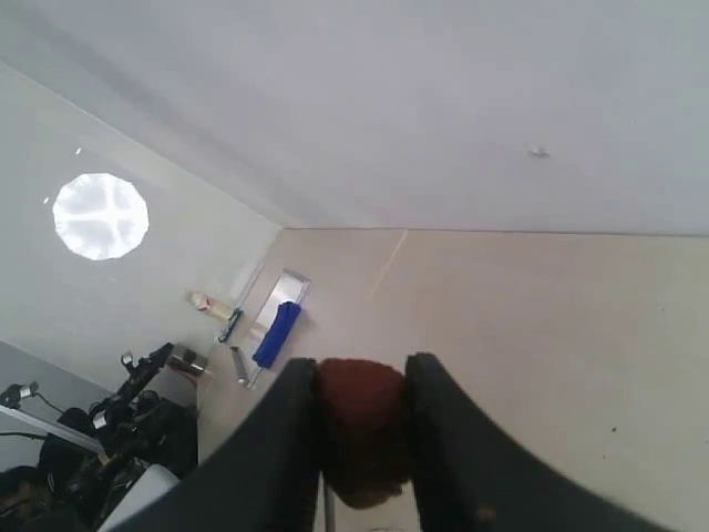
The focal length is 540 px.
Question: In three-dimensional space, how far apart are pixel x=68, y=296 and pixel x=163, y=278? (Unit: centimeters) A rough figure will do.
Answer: about 32 cm

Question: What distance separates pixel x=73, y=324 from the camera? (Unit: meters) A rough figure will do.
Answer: about 1.94 m

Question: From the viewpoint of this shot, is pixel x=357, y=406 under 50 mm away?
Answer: no

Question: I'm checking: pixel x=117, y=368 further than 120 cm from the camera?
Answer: yes

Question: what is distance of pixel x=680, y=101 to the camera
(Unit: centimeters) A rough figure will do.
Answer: about 29 cm

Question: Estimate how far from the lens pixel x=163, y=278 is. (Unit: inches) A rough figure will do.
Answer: about 80 in

